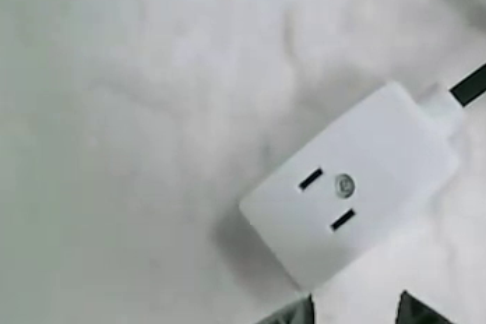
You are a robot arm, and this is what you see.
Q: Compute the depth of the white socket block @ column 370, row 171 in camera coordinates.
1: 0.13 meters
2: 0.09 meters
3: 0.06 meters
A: 1
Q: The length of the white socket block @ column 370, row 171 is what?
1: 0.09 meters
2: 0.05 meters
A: 2
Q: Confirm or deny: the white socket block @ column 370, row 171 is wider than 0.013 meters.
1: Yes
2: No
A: 1
